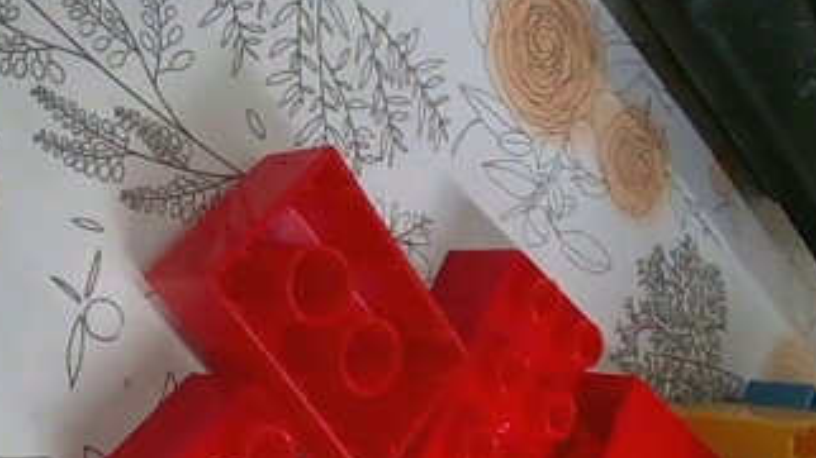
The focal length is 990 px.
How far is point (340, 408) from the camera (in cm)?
16.0
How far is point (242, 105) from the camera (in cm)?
17.2
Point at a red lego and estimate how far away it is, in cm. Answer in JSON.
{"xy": [292, 284], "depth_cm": 15.5}
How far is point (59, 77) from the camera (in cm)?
15.1
